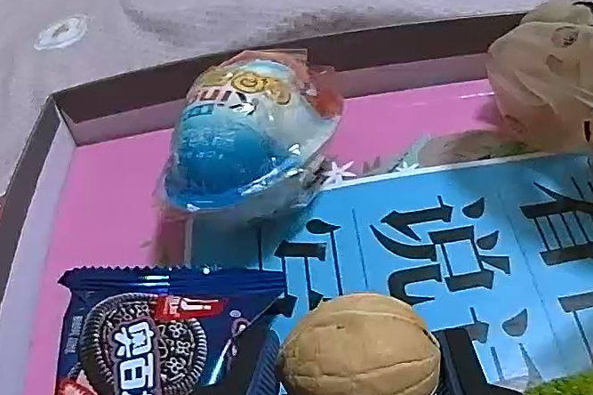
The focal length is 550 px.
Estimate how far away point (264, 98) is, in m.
0.162
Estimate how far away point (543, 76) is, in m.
0.162
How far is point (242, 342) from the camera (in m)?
0.111
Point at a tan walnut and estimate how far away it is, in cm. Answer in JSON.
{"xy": [358, 372], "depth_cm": 10.4}
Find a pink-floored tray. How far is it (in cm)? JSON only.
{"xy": [14, 213], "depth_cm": 16.8}
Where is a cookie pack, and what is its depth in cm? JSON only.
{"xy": [158, 348], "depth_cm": 13.1}
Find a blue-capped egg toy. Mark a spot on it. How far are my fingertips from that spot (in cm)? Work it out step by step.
Where the fingertips would meet: pixel (361, 343), depth ≈ 13.1 cm
Blue-capped egg toy: pixel (245, 143), depth ≈ 15.6 cm
Forward = object depth - fingertip depth = 15.6 - 13.1 = 2.5 cm
Right of the fingertips ≈ -3.3 cm
Down from the fingertips ≈ -5.1 cm
Distance = sqrt(forward^2 + right^2 + down^2) = sqrt(2.5^2 + (-3.3)^2 + (-5.1)^2) = 6.6 cm
